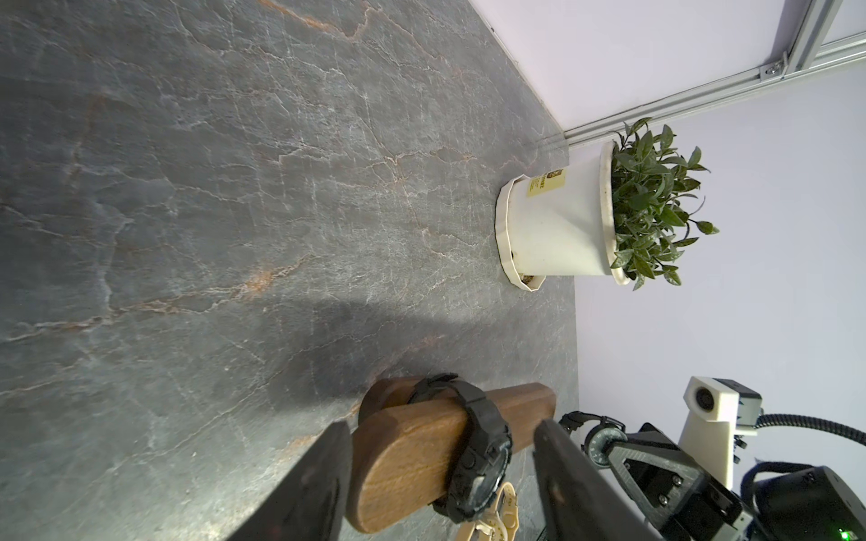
**Question:** To point the jaws dead-on at the chunky black watch at [485, 457], how much should they move horizontally and vertically in the tool frame?
A. 28 mm to the left, then 81 mm up B. 28 mm to the right, then 81 mm down C. 28 mm to the right, then 81 mm up D. 28 mm to the left, then 81 mm down
**Answer:** B.

**Question:** What forward advance puts the fingertips level with the chunky black watch at [485, 457]?
A. 7 mm B. 13 mm C. 25 mm D. 46 mm
**Answer:** D.

